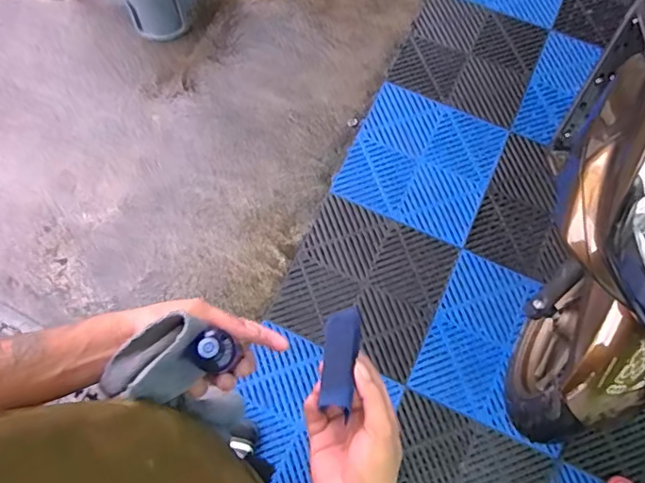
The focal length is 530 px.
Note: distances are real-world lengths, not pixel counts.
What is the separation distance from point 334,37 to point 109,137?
2.427ft

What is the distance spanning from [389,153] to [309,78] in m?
0.335

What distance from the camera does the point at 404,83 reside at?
5.353ft

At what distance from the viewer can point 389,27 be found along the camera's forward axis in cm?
166.9

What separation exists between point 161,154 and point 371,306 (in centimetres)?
73.1

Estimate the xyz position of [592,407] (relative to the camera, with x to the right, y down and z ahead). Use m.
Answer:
(0.465, 0.285, 0.918)

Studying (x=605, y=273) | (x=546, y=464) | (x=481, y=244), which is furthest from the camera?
(x=481, y=244)

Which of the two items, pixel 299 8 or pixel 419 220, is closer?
pixel 419 220

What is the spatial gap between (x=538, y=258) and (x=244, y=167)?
840mm

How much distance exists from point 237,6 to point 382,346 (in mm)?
1154

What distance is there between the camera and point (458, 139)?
1.520m

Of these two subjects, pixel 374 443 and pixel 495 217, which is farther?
pixel 495 217

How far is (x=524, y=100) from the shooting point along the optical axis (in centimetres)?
154.8

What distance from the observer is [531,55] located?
1601 mm

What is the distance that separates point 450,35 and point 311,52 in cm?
43.1

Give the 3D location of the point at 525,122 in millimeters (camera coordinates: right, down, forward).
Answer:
(587, -344, 1540)

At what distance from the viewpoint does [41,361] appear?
16.76 inches

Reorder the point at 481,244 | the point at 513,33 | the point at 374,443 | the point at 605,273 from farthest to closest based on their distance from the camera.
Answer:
1. the point at 513,33
2. the point at 481,244
3. the point at 605,273
4. the point at 374,443

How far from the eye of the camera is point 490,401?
1.303 metres

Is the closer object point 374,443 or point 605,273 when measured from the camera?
point 374,443

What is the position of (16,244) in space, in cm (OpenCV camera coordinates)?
(-83.0, 0.9, 144.7)

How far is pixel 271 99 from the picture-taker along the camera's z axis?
1571 mm

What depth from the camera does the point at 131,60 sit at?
1.637 meters
